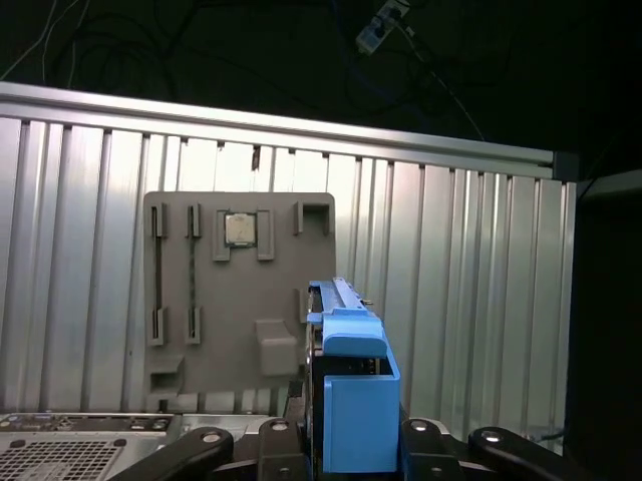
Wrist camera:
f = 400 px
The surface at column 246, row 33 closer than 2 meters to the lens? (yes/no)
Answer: yes
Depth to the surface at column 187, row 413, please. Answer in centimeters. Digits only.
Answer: 42.8
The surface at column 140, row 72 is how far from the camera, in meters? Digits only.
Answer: 1.215
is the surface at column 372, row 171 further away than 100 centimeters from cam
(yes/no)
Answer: no
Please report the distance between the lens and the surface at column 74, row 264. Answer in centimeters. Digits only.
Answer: 41.7
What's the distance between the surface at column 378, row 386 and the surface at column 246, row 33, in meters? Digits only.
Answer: 1.390
